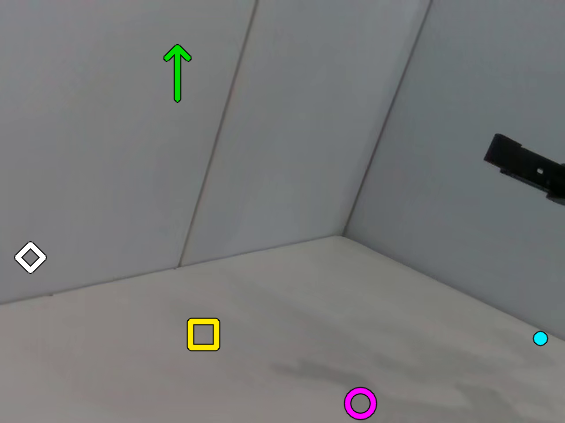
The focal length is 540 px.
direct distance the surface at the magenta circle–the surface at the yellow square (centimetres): 13.0
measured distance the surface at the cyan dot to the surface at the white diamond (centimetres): 60.6
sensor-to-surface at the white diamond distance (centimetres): 37.5
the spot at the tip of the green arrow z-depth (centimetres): 39.6
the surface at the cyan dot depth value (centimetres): 68.7
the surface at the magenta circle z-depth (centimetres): 40.3
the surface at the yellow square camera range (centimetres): 42.3
